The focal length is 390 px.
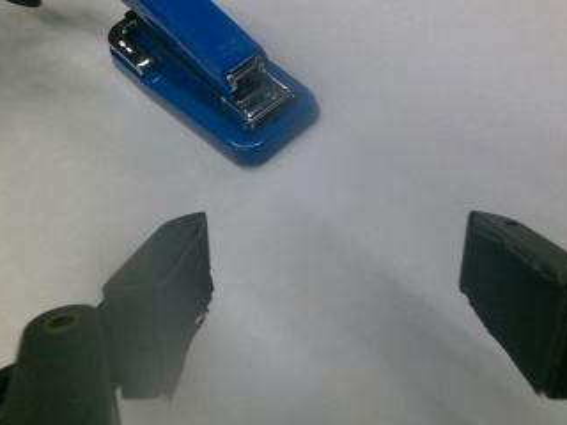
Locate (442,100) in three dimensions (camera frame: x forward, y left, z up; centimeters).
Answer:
(17.5, -7.4, 5.2)

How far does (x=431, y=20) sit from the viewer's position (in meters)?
0.20

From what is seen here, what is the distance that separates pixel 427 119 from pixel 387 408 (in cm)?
12.0

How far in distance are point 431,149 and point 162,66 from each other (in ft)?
0.46

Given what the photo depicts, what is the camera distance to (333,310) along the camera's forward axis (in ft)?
0.45

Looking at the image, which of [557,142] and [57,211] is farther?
[57,211]

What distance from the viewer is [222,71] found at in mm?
161

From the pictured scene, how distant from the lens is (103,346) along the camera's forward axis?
0.195 feet

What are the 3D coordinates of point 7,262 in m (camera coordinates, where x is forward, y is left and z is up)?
(0.171, 0.119, -0.022)

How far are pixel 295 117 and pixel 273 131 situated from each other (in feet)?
0.04

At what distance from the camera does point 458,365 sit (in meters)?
0.12

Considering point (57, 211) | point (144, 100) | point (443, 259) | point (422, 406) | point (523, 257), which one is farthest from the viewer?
point (144, 100)

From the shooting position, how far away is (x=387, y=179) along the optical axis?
0.522ft

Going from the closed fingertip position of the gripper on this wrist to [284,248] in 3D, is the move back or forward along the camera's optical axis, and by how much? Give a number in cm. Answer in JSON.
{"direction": "forward", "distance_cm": 4.0}

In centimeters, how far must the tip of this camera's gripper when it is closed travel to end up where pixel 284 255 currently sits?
4.2

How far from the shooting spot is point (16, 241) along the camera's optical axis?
0.18m

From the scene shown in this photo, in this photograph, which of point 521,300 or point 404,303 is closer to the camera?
point 521,300

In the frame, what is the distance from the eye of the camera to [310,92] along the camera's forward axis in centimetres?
17.8

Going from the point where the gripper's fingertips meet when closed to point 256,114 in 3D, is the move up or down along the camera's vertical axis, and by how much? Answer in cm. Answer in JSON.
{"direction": "up", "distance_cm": 4.9}

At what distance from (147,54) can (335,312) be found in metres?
0.16

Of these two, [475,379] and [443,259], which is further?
[443,259]

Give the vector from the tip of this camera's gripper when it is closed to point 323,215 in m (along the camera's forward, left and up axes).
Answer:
(0.045, -0.002, 0.005)

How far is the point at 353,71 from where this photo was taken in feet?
0.64

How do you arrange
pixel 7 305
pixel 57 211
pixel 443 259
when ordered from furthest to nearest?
pixel 57 211
pixel 7 305
pixel 443 259

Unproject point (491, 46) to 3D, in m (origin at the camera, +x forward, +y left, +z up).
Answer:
(0.186, -0.104, 0.083)

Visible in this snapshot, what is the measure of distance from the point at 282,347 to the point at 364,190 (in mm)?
70

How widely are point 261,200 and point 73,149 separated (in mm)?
107
